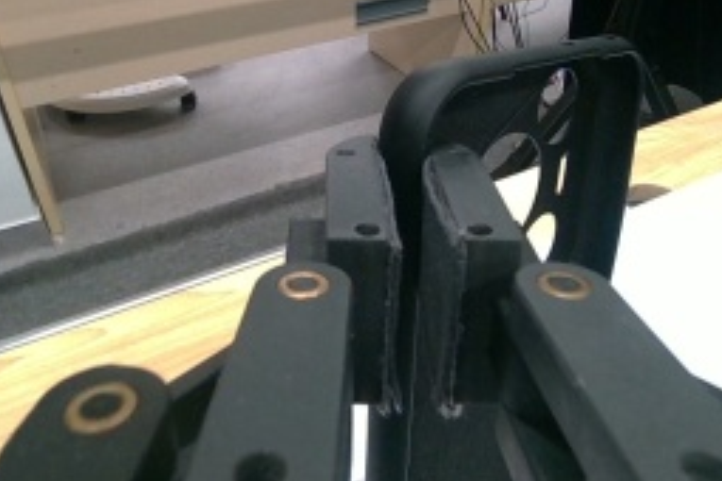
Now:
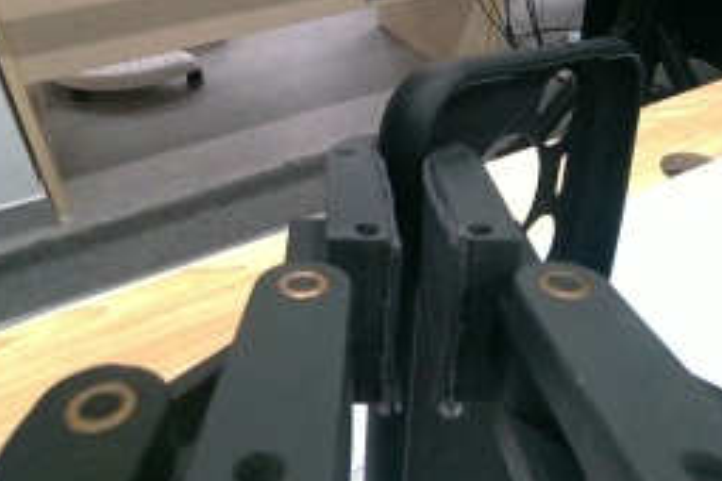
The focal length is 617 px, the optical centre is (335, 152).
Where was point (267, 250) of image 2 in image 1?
[257, 271]
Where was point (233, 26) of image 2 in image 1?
[228, 52]
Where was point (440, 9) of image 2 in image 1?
[428, 36]
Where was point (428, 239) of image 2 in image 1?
on the gripper
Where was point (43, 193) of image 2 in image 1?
[38, 215]
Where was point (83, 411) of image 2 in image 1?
on the gripper
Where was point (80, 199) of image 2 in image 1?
[74, 220]
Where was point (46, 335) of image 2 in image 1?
[50, 354]
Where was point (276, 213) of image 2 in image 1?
[266, 235]
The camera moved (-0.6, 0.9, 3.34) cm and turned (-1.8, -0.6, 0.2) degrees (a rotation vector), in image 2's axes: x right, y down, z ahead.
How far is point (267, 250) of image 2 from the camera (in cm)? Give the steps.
In image 1: (257, 271)
Lens distortion: small
Without the rotation = (257, 271) rotated by (1.8, 0.6, -0.2) degrees = (264, 251)
Shift in x = 264 − 267 = -3 px, too small to triangulate
Estimated depth ≈ 39.9 cm
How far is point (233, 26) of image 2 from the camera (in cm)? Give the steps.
In image 1: (228, 52)
Lens distortion: small
Without the rotation = (228, 52) rotated by (1.8, 0.6, -0.2) degrees = (234, 33)
Shift in y = 33 − 26 = 7 px, too small to triangulate
Estimated depth ≈ 137.5 cm
